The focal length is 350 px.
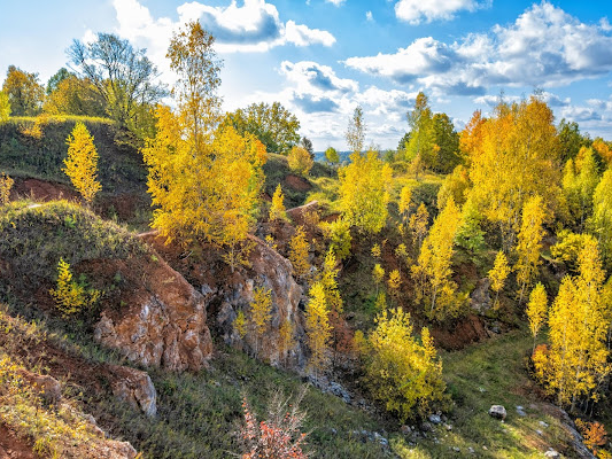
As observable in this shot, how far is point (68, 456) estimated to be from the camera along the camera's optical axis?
6.16 m

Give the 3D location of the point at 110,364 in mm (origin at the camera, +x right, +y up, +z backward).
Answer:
(-6107, -4227, -10865)

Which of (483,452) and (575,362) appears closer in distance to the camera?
(483,452)

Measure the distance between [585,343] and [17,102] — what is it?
81.0 metres

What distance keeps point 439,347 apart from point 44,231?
27.0 metres

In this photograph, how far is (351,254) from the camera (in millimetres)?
33742

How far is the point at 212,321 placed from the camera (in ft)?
61.0

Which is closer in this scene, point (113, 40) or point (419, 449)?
point (419, 449)

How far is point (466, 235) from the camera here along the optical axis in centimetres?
3523

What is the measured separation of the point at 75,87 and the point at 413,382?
55.4m

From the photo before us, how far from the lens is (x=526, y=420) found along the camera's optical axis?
20119 mm

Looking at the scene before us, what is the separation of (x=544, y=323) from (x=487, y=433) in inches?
589

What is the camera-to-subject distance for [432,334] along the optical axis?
92.9 ft

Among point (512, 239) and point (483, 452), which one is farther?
point (512, 239)

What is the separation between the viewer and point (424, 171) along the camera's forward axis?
2365 inches

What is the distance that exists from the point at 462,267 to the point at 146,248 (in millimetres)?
28349

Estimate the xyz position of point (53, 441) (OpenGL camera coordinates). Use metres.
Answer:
(-4.46, -3.75, -6.14)

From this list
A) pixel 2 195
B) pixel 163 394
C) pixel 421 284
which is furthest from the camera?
pixel 421 284

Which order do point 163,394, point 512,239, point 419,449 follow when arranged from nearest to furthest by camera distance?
point 163,394 < point 419,449 < point 512,239

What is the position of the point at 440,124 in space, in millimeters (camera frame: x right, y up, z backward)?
(23770, 18553, -60830)

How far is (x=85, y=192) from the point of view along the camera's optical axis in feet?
78.0

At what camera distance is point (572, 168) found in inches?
1971

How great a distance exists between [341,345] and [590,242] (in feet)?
58.5
